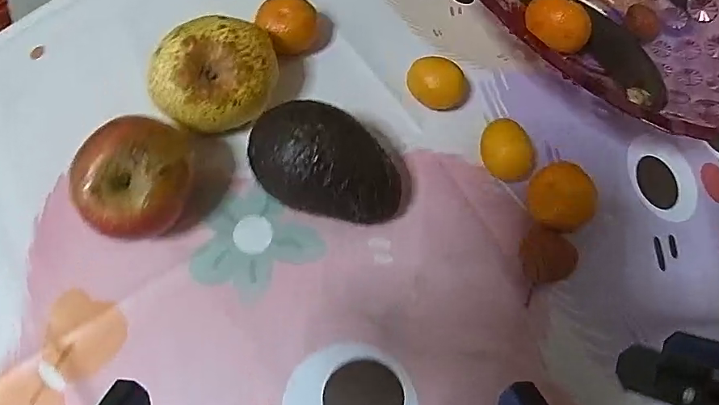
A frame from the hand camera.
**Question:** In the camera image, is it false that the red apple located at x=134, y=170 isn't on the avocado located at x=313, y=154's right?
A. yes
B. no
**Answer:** B

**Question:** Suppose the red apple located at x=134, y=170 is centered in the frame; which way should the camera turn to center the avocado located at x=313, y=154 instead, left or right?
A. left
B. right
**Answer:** B

